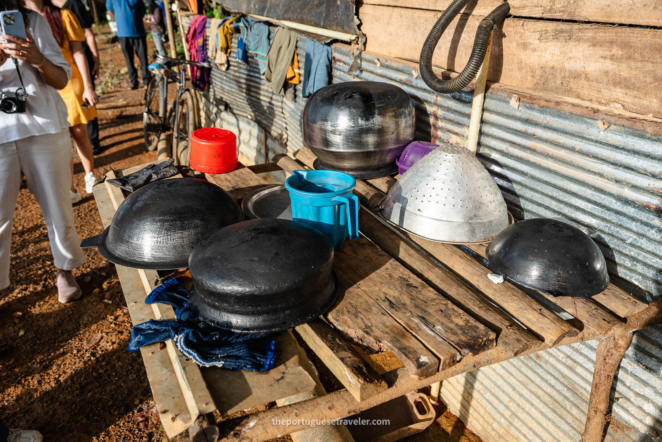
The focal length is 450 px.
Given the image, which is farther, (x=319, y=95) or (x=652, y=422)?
(x=319, y=95)

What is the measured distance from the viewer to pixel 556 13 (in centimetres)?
235

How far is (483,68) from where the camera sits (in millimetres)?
2625

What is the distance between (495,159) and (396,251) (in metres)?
0.98

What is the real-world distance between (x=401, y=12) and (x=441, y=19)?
93 centimetres

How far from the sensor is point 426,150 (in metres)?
2.79

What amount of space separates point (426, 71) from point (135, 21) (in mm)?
10363

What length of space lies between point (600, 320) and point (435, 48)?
2144 mm

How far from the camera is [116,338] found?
4.11m

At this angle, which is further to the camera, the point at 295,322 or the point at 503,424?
the point at 503,424

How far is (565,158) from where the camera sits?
2363 millimetres

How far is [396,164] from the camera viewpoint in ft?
10.0

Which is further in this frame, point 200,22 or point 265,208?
point 200,22

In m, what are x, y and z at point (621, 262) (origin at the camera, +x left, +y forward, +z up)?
(-1.43, 2.20, -0.21)

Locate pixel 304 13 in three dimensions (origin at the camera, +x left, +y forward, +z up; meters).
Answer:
(0.28, 4.81, 2.23)

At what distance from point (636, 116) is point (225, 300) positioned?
2.00 meters

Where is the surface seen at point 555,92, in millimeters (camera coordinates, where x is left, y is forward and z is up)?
(-1221, 2434, 699)

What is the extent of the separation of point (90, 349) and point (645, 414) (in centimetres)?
411

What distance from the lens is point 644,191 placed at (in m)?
2.05

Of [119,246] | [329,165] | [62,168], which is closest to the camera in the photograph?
[119,246]

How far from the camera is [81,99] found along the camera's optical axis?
5352 mm

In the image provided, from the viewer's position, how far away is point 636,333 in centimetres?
222

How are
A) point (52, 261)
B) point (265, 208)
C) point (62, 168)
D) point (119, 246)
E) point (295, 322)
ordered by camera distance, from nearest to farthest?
point (295, 322) < point (119, 246) < point (265, 208) < point (62, 168) < point (52, 261)
